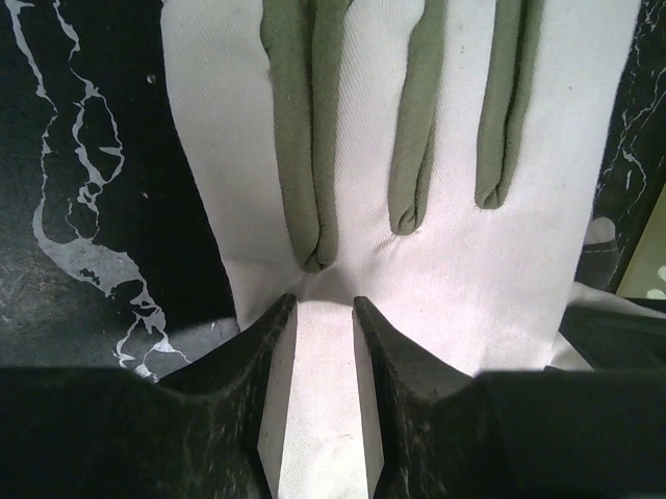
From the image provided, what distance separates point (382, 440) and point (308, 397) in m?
0.094

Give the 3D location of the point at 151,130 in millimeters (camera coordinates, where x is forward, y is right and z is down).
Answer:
(114, -49, -34)

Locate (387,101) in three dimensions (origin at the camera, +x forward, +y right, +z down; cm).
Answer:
(12.3, 1.9, -4.6)

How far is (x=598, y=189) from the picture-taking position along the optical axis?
8.04 inches

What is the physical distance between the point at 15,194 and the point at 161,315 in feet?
0.179

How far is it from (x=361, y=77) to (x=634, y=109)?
0.156 meters

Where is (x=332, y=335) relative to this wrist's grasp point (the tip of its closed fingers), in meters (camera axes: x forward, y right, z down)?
(0.004, 0.004, 0.012)

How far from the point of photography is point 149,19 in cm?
10.3

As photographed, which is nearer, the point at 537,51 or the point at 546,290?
the point at 537,51

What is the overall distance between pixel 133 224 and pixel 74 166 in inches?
0.86

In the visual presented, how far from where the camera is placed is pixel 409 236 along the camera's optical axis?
145 mm

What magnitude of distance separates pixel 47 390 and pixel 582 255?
250 mm

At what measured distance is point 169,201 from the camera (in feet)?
0.405

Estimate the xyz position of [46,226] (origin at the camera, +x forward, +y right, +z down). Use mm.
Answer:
(112, -78, -8)

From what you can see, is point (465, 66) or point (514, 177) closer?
point (465, 66)

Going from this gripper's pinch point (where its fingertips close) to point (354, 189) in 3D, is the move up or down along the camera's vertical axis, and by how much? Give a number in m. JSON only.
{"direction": "up", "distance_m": 0.039}

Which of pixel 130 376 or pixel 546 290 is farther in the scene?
pixel 546 290

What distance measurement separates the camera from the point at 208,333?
0.484 feet

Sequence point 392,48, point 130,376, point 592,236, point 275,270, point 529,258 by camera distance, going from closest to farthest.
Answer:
point 130,376 < point 392,48 < point 275,270 < point 529,258 < point 592,236

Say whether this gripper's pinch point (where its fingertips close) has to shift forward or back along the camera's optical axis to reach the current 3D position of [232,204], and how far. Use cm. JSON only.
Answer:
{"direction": "back", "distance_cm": 2.2}

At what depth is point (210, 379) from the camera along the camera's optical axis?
0.073m

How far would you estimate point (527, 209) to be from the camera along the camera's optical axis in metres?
0.153

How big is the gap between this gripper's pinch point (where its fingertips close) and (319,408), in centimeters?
4.7

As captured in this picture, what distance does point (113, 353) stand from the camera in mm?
136

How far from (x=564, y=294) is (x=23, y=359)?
201mm

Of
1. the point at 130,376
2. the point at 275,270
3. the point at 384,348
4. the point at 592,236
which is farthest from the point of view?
the point at 592,236

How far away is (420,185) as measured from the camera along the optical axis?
138mm
